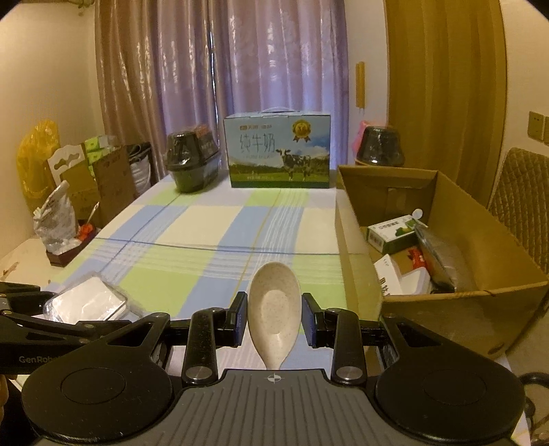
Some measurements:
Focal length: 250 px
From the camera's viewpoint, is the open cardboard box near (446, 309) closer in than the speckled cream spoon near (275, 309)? No
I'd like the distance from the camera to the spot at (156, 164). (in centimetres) I'd say 166.0 cm.
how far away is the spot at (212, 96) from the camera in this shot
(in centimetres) That's 142.4 cm.
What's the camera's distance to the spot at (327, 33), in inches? Its depth is about 44.6 in.
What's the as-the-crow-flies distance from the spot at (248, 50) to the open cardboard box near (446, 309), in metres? About 1.673 m, straight-line.
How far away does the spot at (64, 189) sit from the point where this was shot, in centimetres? Somewhere near 92.7 cm.
